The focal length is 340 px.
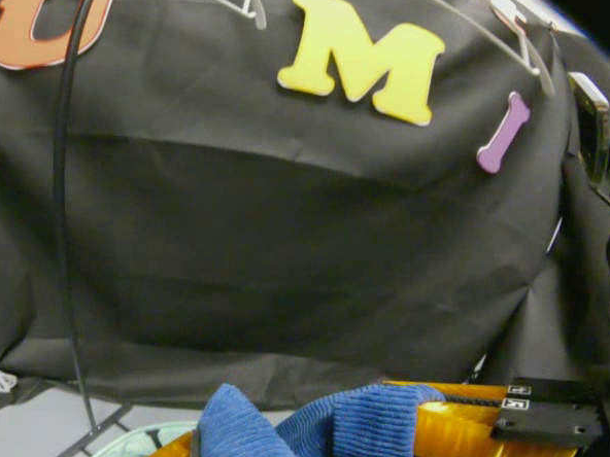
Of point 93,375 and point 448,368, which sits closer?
point 93,375

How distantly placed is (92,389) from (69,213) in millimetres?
646

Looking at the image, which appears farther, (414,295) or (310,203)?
(414,295)

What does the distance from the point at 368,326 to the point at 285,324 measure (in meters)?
0.24

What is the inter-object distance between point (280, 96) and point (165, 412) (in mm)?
1032

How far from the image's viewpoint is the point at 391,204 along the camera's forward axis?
698 millimetres

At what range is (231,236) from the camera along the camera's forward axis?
2.084ft

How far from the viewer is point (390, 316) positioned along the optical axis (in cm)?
84.8

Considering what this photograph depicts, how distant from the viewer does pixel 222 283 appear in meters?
0.68

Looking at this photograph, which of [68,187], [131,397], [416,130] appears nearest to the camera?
[68,187]

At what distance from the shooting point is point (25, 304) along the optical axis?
1.939 ft

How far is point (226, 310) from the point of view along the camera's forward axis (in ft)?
2.34

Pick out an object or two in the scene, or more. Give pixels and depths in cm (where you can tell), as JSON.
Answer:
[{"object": "thin black stand pole", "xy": [61, 224]}, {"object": "blue knitted garment", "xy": [319, 440]}, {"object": "pale green round hamper", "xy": [114, 456]}, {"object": "black cloth wall", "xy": [222, 224], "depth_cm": 62.1}]

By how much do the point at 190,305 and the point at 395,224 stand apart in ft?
1.66

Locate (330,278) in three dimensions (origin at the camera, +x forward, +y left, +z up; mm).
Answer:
(748, -59, -127)

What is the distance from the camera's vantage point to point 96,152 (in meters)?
0.50

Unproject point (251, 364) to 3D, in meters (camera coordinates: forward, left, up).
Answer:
(0.837, 0.136, -0.430)

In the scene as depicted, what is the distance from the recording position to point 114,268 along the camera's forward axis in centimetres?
59.4
